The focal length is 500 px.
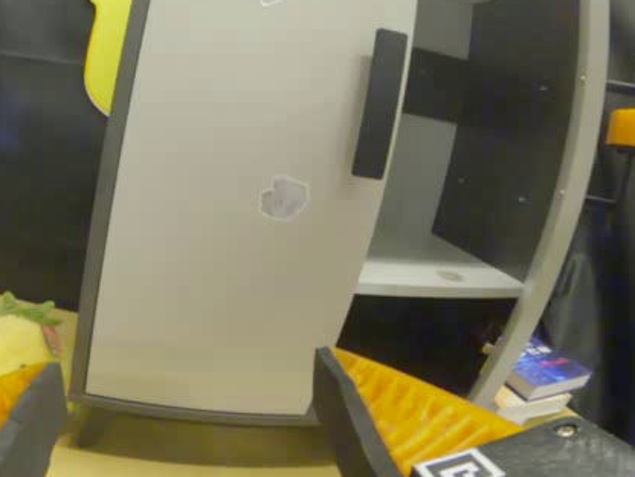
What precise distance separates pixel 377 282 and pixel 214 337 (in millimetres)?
201

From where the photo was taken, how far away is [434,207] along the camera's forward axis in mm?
855

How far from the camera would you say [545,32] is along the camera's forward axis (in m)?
0.57

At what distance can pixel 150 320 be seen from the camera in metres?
0.47

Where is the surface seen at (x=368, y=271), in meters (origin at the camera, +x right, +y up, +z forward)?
(0.065, -0.048, 0.616)

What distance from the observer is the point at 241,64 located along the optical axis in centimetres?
40.7

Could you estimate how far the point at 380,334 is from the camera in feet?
2.73

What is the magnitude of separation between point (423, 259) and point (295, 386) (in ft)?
0.92

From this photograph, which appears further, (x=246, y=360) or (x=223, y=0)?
(x=246, y=360)

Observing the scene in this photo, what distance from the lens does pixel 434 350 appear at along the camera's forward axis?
0.81 m

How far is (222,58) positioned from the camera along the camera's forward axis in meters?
0.40

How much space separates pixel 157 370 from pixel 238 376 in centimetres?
8.8

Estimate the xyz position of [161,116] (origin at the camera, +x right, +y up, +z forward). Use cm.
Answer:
(-13.8, 12.1, 40.4)

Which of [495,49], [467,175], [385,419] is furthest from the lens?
[467,175]

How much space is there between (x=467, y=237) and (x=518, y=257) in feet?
0.43

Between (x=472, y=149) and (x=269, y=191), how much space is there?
1.443ft

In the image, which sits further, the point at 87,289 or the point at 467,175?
the point at 467,175

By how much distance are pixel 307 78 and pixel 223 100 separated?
3.24 inches

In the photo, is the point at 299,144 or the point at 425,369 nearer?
the point at 299,144

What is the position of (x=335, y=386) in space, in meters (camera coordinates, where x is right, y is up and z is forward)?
(0.008, -0.052, 0.146)

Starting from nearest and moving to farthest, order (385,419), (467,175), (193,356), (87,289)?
1. (385,419)
2. (87,289)
3. (193,356)
4. (467,175)

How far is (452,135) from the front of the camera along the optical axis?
0.81 metres

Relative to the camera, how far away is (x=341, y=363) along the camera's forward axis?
15.9 centimetres
